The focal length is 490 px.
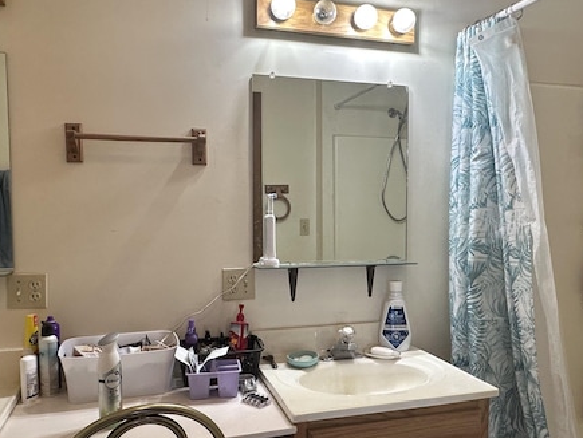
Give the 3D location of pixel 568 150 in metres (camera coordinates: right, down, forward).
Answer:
(1.23, -0.30, 2.17)

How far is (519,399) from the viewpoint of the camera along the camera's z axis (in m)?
1.81

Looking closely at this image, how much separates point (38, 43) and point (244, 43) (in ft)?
2.22

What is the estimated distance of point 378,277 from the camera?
1.98 meters

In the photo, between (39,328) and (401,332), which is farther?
(401,332)

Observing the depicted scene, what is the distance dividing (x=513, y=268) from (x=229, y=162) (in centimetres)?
110

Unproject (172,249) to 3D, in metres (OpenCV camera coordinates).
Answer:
(-0.42, 0.11, 1.76)

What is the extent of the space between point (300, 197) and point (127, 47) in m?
0.79

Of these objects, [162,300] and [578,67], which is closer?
[162,300]

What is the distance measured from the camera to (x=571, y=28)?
2167 mm

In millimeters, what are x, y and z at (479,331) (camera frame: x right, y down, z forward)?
(703, 423, 1822)

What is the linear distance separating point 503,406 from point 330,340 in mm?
690

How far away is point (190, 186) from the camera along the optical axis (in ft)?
5.82

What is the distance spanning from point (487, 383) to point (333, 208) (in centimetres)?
83

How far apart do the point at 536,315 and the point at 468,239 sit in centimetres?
36

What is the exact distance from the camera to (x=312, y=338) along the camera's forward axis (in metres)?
1.90

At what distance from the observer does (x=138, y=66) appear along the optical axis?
1721 millimetres

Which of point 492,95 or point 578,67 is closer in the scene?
point 492,95

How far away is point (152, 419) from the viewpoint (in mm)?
1107

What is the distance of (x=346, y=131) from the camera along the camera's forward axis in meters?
1.91

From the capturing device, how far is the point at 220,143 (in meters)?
1.80
